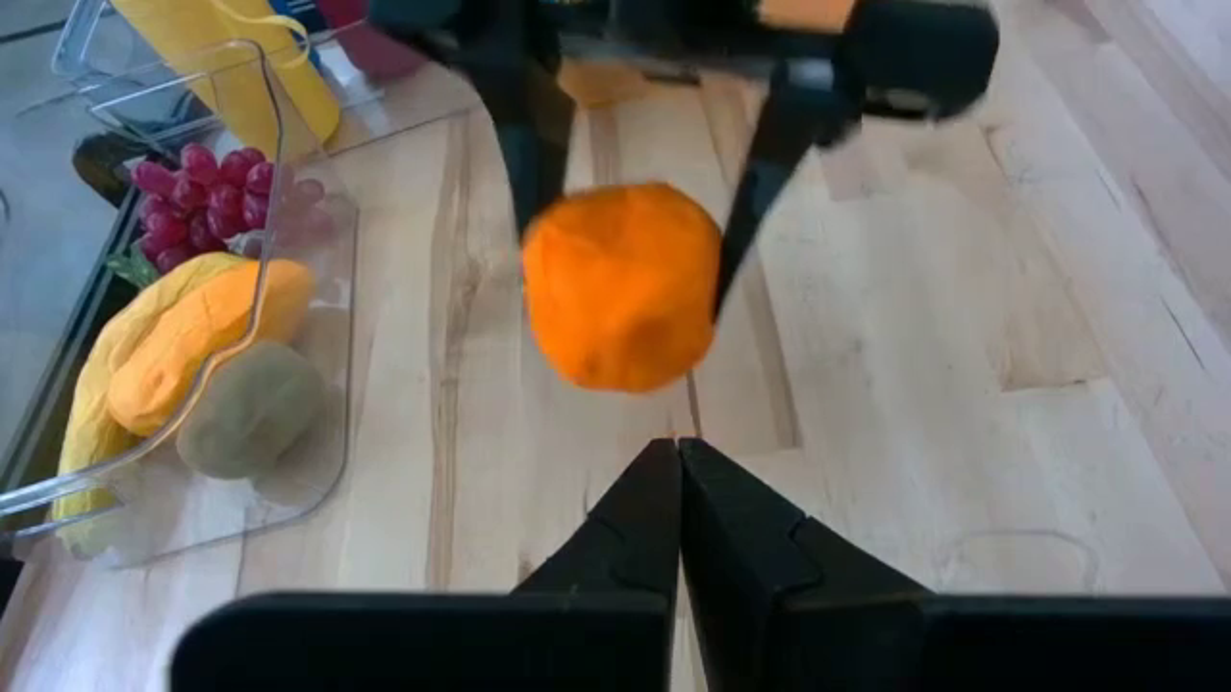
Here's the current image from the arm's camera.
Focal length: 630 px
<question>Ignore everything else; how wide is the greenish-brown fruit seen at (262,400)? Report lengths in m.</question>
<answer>Probably around 0.047 metres.</answer>
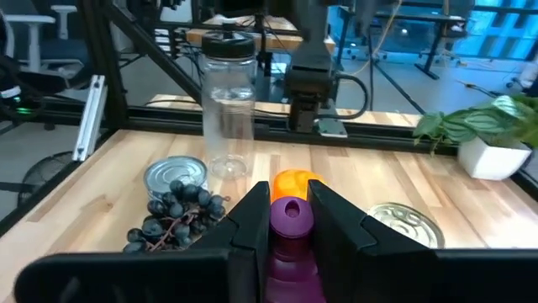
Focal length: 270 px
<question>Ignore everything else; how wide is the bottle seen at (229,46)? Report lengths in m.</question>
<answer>Probably around 0.072 metres.</answer>
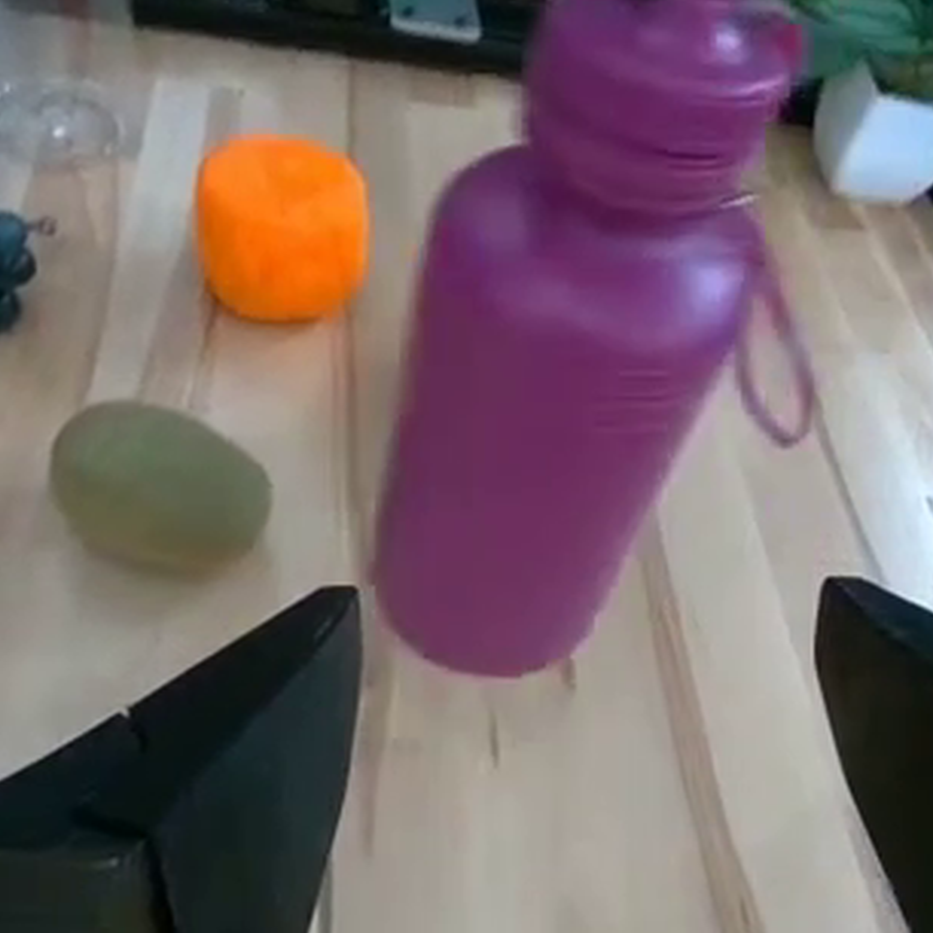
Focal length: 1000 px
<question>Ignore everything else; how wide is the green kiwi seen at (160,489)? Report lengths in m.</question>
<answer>Probably around 0.069 metres.</answer>
